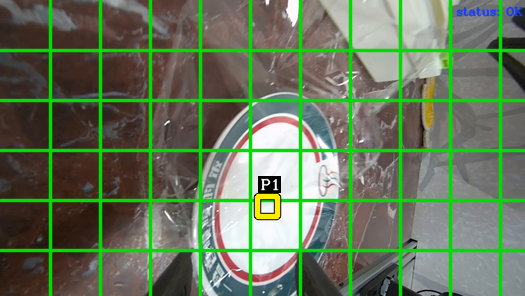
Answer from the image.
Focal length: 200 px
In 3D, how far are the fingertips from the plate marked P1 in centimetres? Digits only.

8.4

